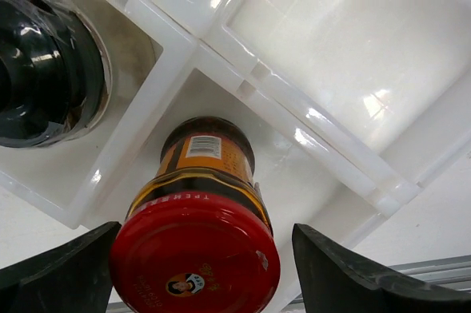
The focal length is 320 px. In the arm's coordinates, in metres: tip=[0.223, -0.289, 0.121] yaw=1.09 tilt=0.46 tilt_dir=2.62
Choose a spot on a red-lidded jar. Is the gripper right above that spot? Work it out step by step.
Red-lidded jar: at (196, 275)
Where the gripper would land: (205, 229)
Error right in the image: about -0.003 m
Error up in the image: about 0.002 m
Image right, in the arm's axes = (cos(yaw), sin(yaw)) = (cos(1.09), sin(1.09)) = (0.462, 0.887)
Image up, in the arm's axes = (-sin(yaw), cos(yaw)) = (-0.887, 0.462)
Move = error right * image right + error up * image up = -0.003 * (0.462, 0.887) + 0.002 * (-0.887, 0.462) = (-0.003, -0.002) m
Goal = tip + move = (0.223, -0.289) + (-0.003, -0.002) = (0.220, -0.291) m
Distance to move = sqrt((-0.003)^2 + (-0.002)^2) = 0.004 m
Lined up (within 0.02 m)? 0.004 < 0.02, so yes
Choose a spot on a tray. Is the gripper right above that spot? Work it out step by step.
Tray: at (206, 56)
Where the gripper would land: (205, 229)
Error right in the image: about 0.001 m
Error up in the image: about 0.075 m
Image right, in the arm's axes = (cos(yaw), sin(yaw)) = (cos(1.09), sin(1.09)) = (0.462, 0.887)
Image up, in the arm's axes = (-sin(yaw), cos(yaw)) = (-0.887, 0.462)
Move = error right * image right + error up * image up = 0.001 * (0.462, 0.887) + 0.075 * (-0.887, 0.462) = (-0.066, 0.036) m
Goal = tip + move = (0.223, -0.289) + (-0.066, 0.036) = (0.157, -0.253) m
Distance to move = sqrt((-0.066)^2 + 0.036^2) = 0.075 m
Lined up (within 0.02 m)? 0.075 >= 0.02, so no
